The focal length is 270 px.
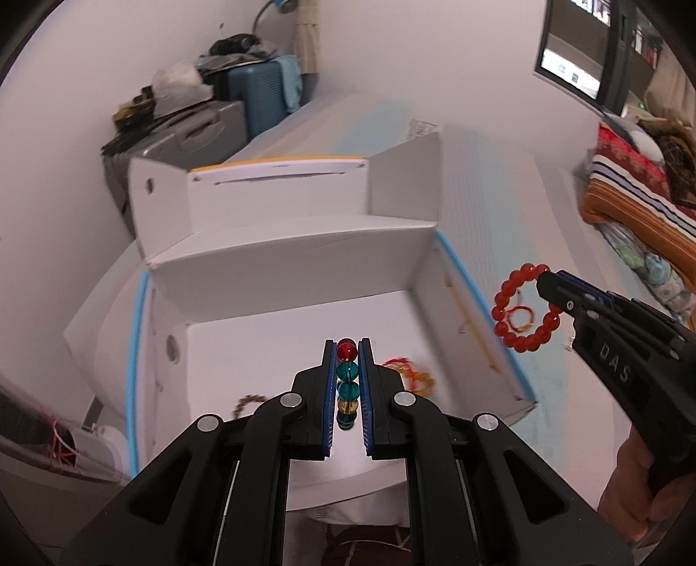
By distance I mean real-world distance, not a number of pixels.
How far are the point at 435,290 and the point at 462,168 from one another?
0.606 m

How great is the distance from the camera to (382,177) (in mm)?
440

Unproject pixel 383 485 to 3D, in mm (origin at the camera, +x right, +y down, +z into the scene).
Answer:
(26, 139, 147)

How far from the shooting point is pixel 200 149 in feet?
1.962

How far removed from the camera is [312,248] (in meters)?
0.279

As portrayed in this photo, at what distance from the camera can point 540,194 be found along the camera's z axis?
0.716 metres

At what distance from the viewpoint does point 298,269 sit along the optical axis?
11.63 inches

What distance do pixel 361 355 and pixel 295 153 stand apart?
709 mm

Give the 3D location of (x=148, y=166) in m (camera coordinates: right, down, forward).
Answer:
(-0.234, -0.142, 0.230)

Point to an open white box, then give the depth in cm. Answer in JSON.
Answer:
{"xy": [305, 244], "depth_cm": 27.1}

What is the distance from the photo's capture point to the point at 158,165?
0.258m

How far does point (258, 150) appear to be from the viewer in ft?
2.243

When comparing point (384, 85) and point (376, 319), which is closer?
point (376, 319)

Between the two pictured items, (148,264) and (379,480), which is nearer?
(379,480)

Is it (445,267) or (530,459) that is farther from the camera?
(445,267)

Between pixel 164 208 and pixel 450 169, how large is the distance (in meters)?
0.749

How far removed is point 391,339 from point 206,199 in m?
0.387

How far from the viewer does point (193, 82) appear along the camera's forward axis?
50.9cm
